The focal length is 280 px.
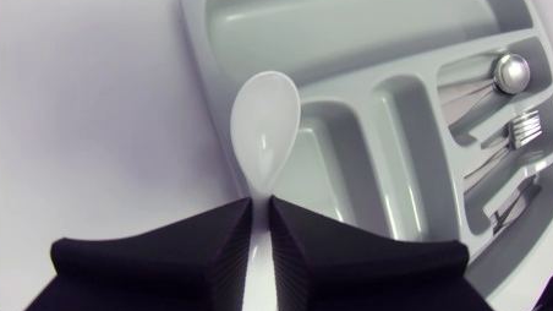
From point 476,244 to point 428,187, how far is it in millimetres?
57

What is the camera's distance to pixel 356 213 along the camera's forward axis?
16.2 centimetres

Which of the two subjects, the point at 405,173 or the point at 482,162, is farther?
the point at 482,162

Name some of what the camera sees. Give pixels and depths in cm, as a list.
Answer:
- drawer organizer (349, 23): 18.0 cm
- white spoon (266, 138): 10.8 cm

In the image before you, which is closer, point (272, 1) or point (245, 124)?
point (245, 124)

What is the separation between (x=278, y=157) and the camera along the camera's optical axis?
10.8 centimetres

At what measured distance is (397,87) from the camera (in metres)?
0.155

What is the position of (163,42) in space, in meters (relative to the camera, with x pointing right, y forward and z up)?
(-0.070, 0.152, 0.069)

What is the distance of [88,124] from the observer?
0.461ft

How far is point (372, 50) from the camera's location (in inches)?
7.18

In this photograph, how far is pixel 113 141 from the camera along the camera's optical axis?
144mm

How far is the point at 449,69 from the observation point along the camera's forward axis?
0.638 feet

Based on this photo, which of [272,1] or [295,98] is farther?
[272,1]

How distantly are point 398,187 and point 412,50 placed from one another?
0.109 meters

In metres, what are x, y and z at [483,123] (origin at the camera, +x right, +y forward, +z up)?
(0.172, 0.183, 0.022)

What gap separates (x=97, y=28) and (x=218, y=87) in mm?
104

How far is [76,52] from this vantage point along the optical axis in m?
0.138

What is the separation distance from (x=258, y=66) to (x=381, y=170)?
0.308 feet
